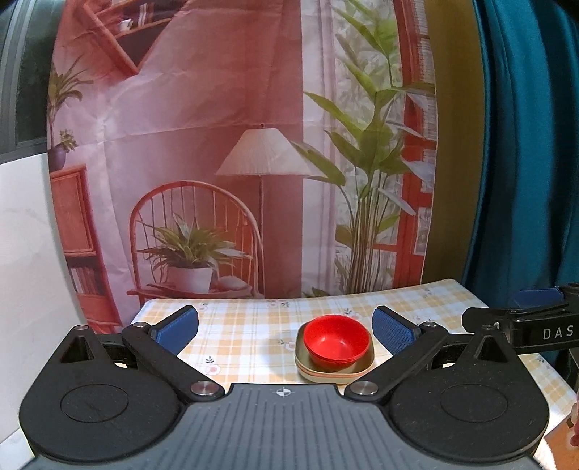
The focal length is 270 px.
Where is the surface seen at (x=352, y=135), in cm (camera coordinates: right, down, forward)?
(16.4, -25.9, 60.3)

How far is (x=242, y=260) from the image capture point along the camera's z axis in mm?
711

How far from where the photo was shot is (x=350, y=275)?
730 mm

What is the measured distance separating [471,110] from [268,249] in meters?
0.724

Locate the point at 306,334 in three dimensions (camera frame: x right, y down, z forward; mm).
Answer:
(37, 154, 438)

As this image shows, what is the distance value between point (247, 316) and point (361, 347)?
10.86 inches

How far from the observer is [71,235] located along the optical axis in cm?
66.3

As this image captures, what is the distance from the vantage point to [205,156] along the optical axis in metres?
0.612

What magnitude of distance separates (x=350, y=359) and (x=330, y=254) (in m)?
0.369

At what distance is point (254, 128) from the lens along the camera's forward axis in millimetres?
594

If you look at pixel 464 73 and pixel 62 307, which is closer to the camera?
pixel 464 73

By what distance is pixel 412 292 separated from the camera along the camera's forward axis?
65.9cm

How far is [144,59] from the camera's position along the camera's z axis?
507 mm

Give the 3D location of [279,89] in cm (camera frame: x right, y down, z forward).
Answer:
(-1.2, -35.7, 56.1)

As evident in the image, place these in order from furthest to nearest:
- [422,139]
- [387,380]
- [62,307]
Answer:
[62,307] → [422,139] → [387,380]

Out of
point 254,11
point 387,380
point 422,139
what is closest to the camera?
point 387,380

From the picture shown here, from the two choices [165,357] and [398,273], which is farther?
[398,273]

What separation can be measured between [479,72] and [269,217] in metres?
0.780

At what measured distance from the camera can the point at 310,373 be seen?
0.384 metres

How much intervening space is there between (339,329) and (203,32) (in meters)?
0.736

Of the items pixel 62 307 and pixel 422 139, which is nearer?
pixel 422 139

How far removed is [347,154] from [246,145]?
0.794 feet

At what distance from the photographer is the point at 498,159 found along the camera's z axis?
56.8 cm
